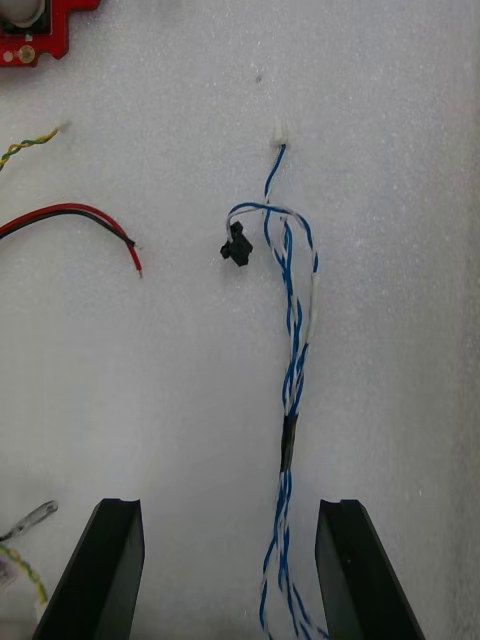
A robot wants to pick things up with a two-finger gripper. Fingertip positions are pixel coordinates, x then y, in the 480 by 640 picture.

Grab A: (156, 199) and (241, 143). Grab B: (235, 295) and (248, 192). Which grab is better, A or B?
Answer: B

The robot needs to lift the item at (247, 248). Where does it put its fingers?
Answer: [[185, 258], [294, 224]]

